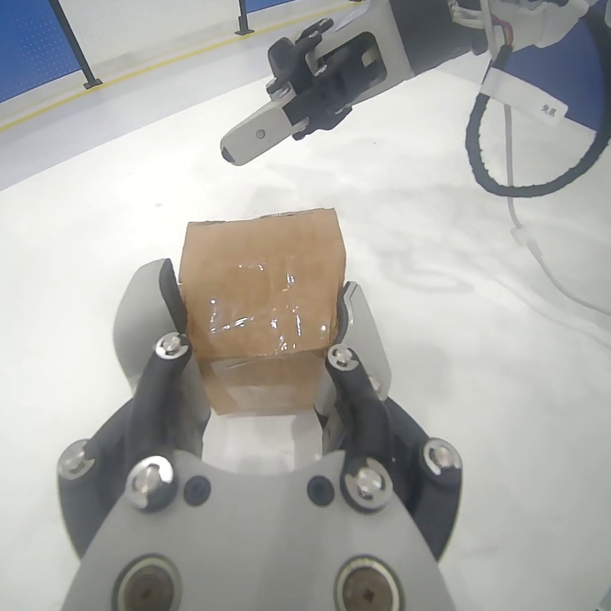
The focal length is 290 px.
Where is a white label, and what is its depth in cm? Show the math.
Position in the image: (499, 84)
Endpoints: (484, 78), (564, 115)
Size in the image = √((564 - 484)² + (115 - 78)²) = 88 px
True size ≈ 3.6 cm
Distance = focal length × true size / size in the image = 290 × 3.6 / 88 = 11.9 cm
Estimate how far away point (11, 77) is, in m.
2.009
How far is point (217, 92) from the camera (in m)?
2.004
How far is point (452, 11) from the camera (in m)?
0.127
